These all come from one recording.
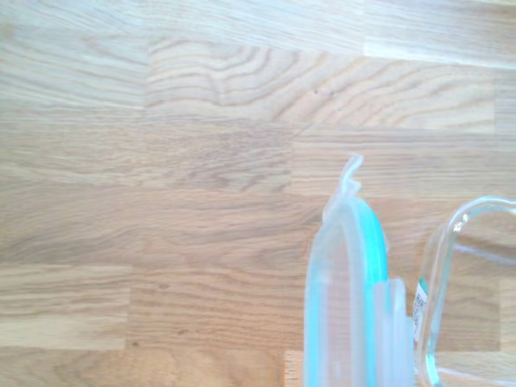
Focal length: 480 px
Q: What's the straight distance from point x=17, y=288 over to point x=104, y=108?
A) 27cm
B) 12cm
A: B
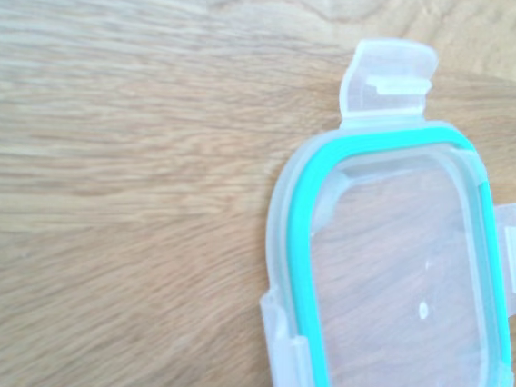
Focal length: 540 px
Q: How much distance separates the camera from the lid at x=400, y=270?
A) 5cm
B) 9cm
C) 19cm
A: C
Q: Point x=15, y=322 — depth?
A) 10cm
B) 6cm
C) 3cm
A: A
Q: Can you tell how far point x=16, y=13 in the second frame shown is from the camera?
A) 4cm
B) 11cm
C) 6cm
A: B
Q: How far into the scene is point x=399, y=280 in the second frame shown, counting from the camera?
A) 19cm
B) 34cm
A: A
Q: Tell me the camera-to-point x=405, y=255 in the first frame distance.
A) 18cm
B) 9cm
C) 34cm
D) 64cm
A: C
